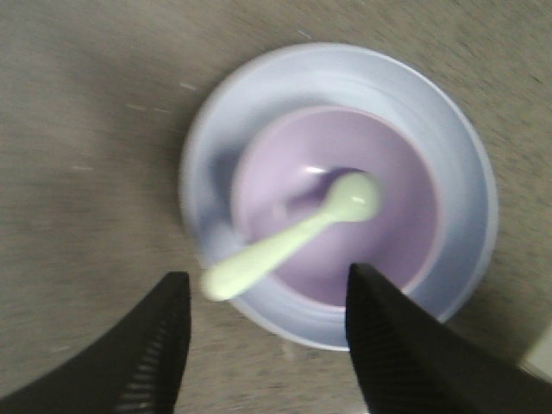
spoon position in the image - x=292, y=238
sensor-to-surface at x=130, y=235 distance - 12.4 in.
Euclidean the bowl at x=389, y=198–the surface at x=288, y=393 - 6.1 in.
the surface at x=26, y=178 distance to camera - 12.7 in.
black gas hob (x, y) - No black gas hob visible.
